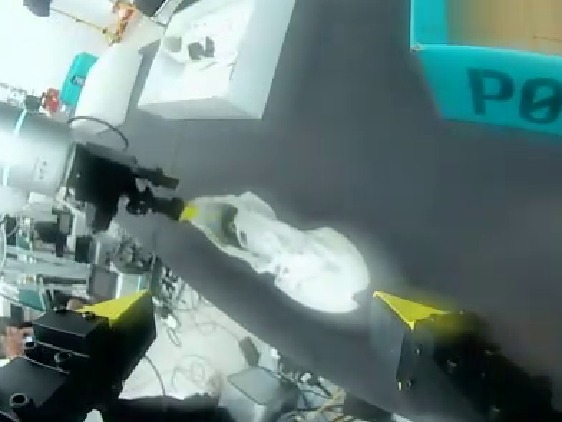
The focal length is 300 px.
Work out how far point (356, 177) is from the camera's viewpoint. 0.417 meters.
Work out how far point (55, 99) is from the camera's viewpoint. 2.813 meters.
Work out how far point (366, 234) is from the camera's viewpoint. 0.399 meters.
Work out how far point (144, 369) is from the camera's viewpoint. 2.077 meters.
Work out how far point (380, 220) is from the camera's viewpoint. 0.388 meters.
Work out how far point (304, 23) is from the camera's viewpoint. 0.510 meters.
